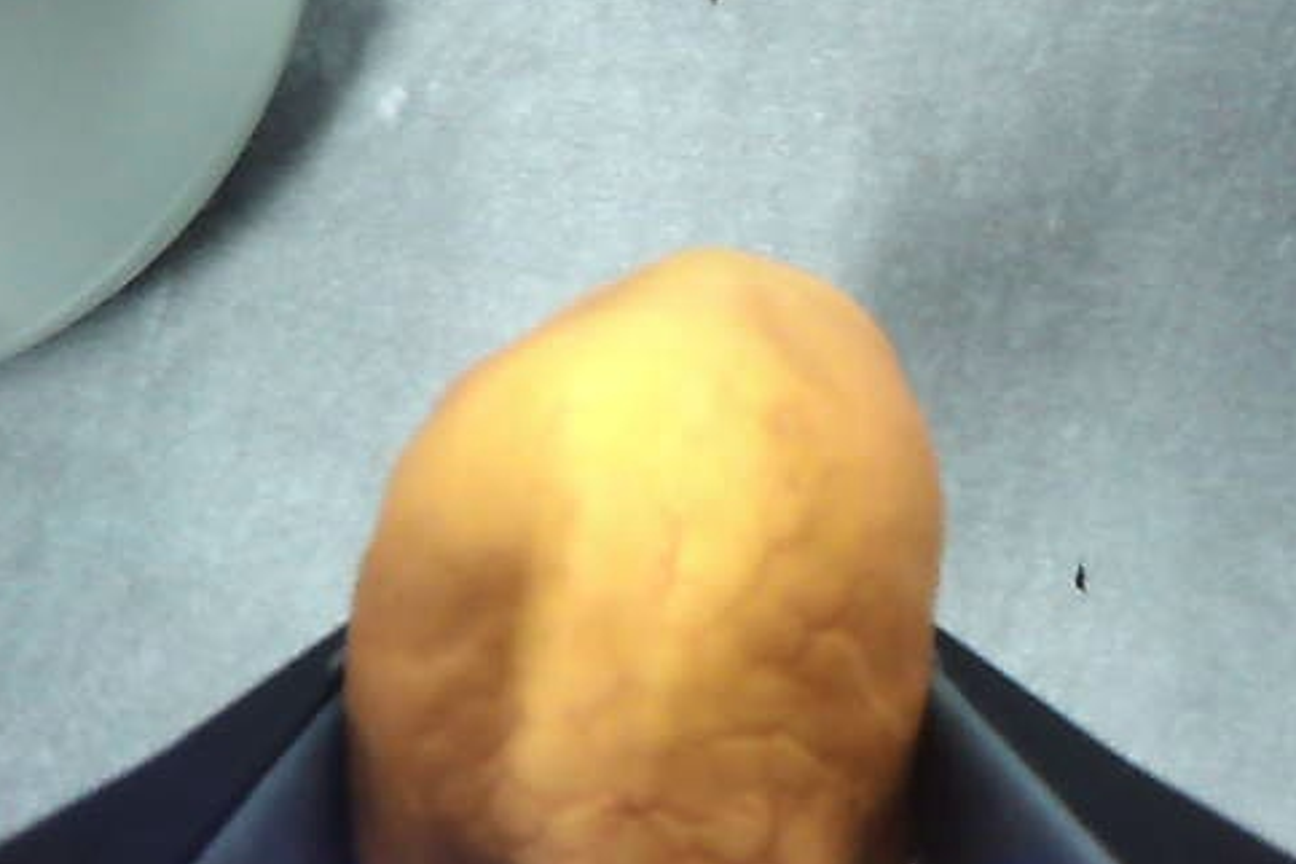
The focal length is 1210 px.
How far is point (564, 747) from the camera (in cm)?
8.7
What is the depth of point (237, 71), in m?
0.27
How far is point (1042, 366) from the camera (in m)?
0.28
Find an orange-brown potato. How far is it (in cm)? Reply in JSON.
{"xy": [645, 621], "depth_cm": 8.9}
